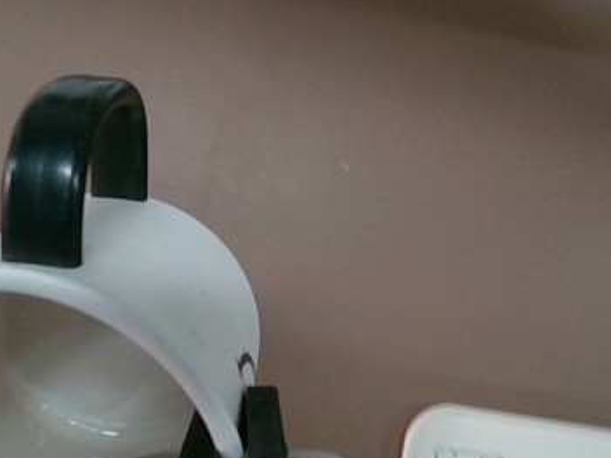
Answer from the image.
Tell me the distance between the camera and the spot at pixel (177, 245). In cm, please. Reply in plain English.
It's about 16.3 cm away.
Tell me how far it is between the spot at pixel (177, 245) and the spot at pixel (11, 170). In cm, please. Reply in plain English.
Around 5.1 cm, point to point.
Which is closer to where the photo was taken from, the spot at pixel (33, 233) or the spot at pixel (585, 153)? Reply in plain English.
Closer: the spot at pixel (33, 233)
What's the camera's distance to the spot at pixel (554, 311)? In cm, please. Reply in plain English.
Depth: 56.9 cm.
Could you figure out which of the spot at pixel (504, 346) and the spot at pixel (11, 170) is farther away? Reply in plain English.
My answer is the spot at pixel (504, 346).
What's the depth of the spot at pixel (469, 52) in this frame? In cm, please. Reply in plain English.
About 55.7 cm from the camera.
Estimate the distance that separates the spot at pixel (469, 52) and the spot at pixel (33, 233). In cm, please. Reply in plain English.
roughly 49.7 cm
